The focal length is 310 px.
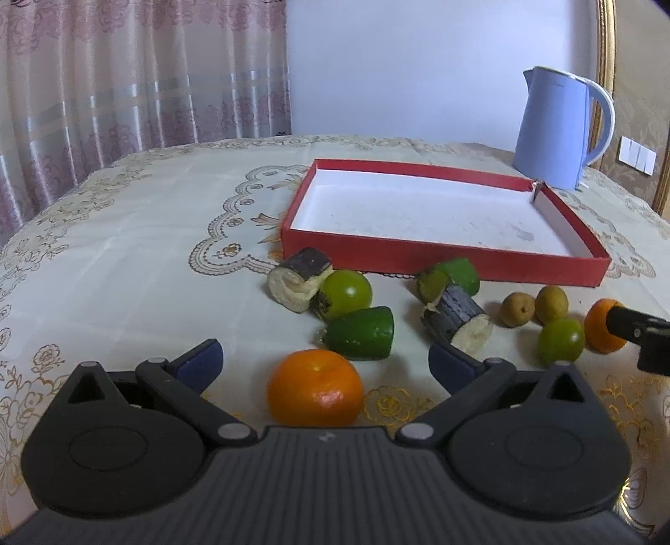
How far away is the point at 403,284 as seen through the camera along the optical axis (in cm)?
22.8

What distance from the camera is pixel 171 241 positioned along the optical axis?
0.913ft

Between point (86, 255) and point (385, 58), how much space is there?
1125 millimetres

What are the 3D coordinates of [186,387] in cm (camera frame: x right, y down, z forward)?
(-3.9, 3.4, 7.6)

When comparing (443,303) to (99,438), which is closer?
(99,438)

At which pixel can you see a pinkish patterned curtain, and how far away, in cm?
[126,76], 59.2 cm

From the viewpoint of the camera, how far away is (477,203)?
347 mm

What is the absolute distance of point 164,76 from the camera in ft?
2.384

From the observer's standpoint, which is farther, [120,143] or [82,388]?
[120,143]

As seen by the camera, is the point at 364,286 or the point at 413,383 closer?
the point at 413,383

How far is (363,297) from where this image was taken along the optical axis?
0.187m

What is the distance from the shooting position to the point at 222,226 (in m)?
0.302

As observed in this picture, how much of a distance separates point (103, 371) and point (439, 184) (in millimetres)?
379

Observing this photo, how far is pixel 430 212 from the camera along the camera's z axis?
1.057ft

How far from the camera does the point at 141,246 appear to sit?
27.2 cm

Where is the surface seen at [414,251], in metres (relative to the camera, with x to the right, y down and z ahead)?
(0.062, -0.010, 0.218)

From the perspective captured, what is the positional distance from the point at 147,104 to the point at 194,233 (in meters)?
0.724

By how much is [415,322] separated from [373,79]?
1.109 metres
